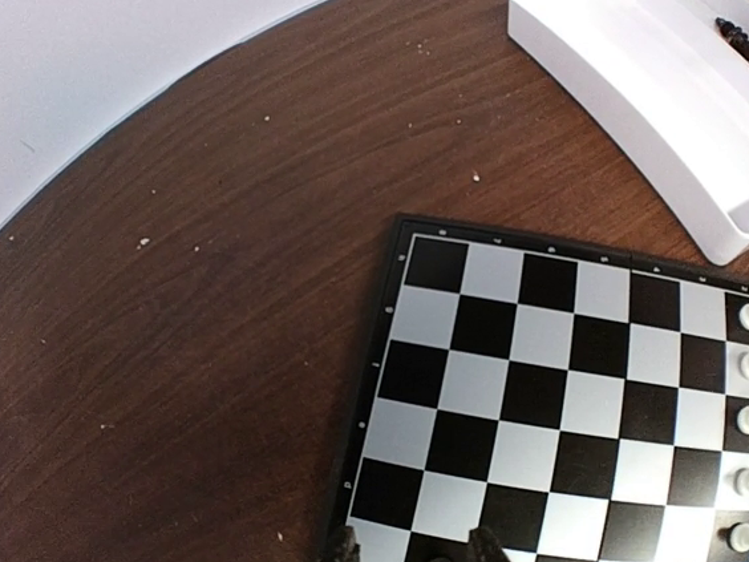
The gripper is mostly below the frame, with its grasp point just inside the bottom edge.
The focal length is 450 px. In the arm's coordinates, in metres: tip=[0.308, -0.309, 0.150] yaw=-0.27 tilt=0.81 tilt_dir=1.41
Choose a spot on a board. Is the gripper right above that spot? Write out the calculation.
Board: at (554, 389)
Spot straight below the gripper: (440, 516)
Error right in the image ≈ 0.059 m
Error up in the image ≈ 0.061 m
Image right, in the arm's axes = (cos(yaw), sin(yaw)) = (cos(-0.27), sin(-0.27)) = (0.964, -0.267)
Image up, in the arm's axes = (-sin(yaw), cos(yaw)) = (0.267, 0.964)
Move = error right · image right + error up · image up = 0.059 · (0.964, -0.267) + 0.061 · (0.267, 0.964) = (0.073, 0.043) m
Goal = tip + move = (0.308, -0.309) + (0.073, 0.043) = (0.381, -0.266) m
Distance to move = √(0.073² + 0.043²) = 0.085 m
Lined up (within 0.02 m)? 0.085 ≥ 0.02, so no
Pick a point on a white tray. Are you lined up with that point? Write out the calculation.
White tray: at (713, 133)
Spot straight below the gripper: (440, 516)
Error right in the image ≈ 0.222 m
Error up in the image ≈ 0.250 m
Image right, in the arm's axes = (cos(yaw), sin(yaw)) = (cos(-0.27), sin(-0.27)) = (0.964, -0.267)
Image up, in the arm's axes = (-sin(yaw), cos(yaw)) = (0.267, 0.964)
Move = error right · image right + error up · image up = 0.222 · (0.964, -0.267) + 0.250 · (0.267, 0.964) = (0.281, 0.182) m
Goal = tip + move = (0.308, -0.309) + (0.281, 0.182) = (0.589, -0.127) m
Distance to move = √(0.281² + 0.182²) = 0.335 m
Lined up (within 0.02 m)? 0.335 ≥ 0.02, so no
